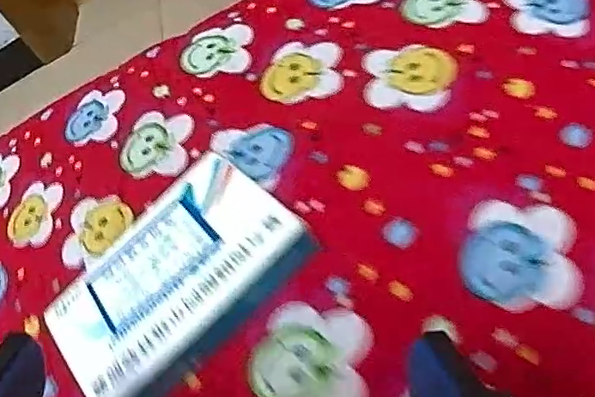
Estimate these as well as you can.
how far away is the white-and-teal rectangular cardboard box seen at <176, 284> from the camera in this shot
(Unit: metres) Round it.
About 0.16 m.
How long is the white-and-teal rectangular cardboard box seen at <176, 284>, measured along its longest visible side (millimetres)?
About 88 mm.
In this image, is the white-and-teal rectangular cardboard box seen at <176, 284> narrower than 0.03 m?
No.
